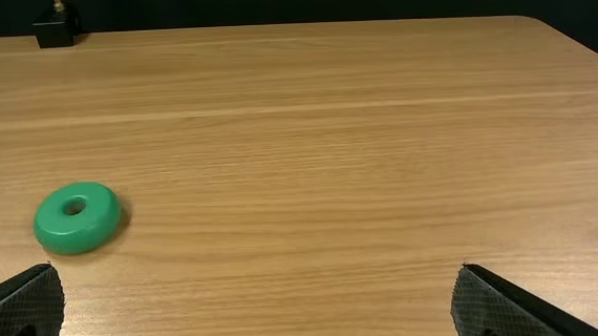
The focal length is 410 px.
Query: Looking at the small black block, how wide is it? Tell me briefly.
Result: About 64 mm.
